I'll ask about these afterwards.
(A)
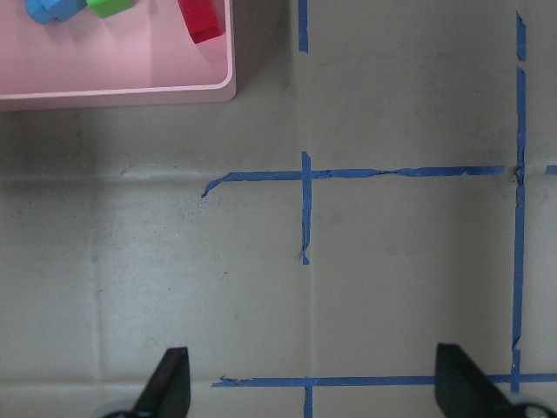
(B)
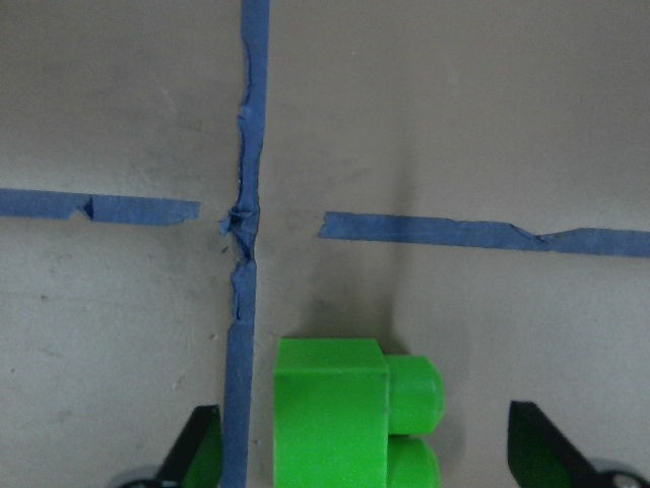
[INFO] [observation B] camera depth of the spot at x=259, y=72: 0.171 m
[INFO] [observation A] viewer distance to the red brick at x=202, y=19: 0.413 m
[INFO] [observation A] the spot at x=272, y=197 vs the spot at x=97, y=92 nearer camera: the spot at x=97, y=92
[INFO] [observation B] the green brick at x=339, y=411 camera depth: 0.152 m
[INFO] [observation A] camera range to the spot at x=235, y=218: 0.458 m
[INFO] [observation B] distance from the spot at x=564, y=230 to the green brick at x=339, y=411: 0.109 m
